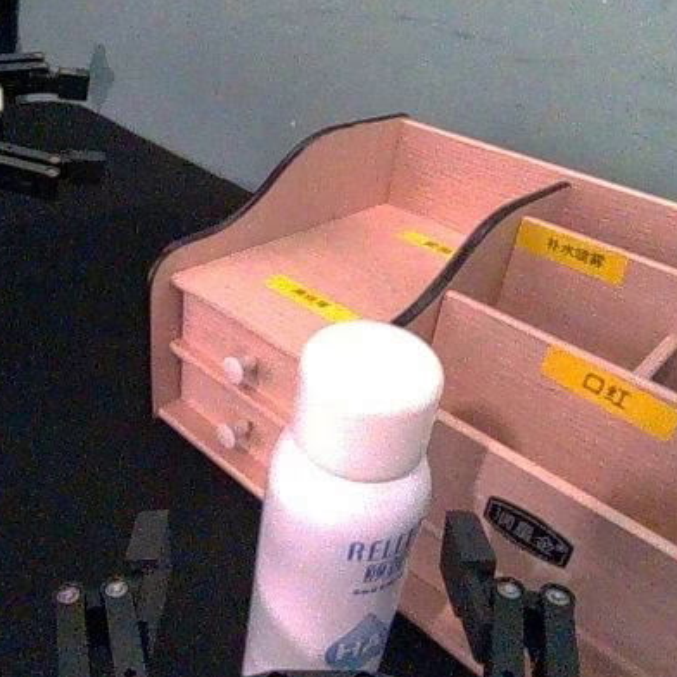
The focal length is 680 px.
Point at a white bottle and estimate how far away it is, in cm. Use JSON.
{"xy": [346, 498], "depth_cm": 16.5}
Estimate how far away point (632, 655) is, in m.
0.210
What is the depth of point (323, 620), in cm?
18.3
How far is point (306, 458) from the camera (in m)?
0.169
